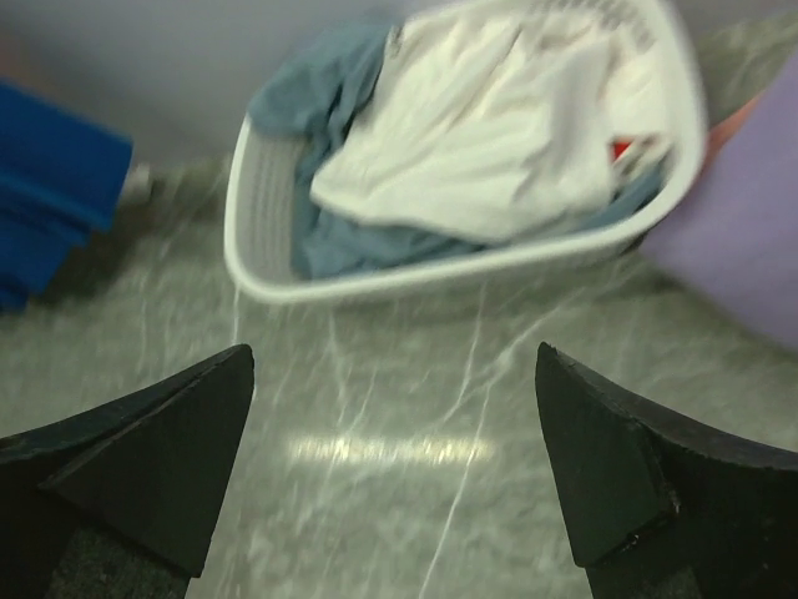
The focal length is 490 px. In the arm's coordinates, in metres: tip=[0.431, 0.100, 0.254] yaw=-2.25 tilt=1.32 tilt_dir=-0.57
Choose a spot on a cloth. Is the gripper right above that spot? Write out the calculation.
Cloth: at (480, 144)
Spot straight below the gripper: (534, 449)
Gap right in the picture ≈ -0.004 m
Gap up in the picture ≈ 0.210 m
Picture right, in the arm's axes = (cos(yaw), sin(yaw)) = (cos(-2.25), sin(-2.25)) = (-0.628, -0.778)
Picture up, in the arm's axes = (-sin(yaw), cos(yaw)) = (0.778, -0.628)
Move = gap right * picture right + gap up * picture up = -0.004 * (-0.628, -0.778) + 0.210 * (0.778, -0.628) = (0.166, -0.129) m
Goal = tip + move = (0.431, 0.100) + (0.166, -0.129) = (0.597, -0.029) m
Length of the move = sqrt(0.166^2 + (-0.129)^2) = 0.210 m
Lined up (within 0.02 m)? 0.210 >= 0.02, so no
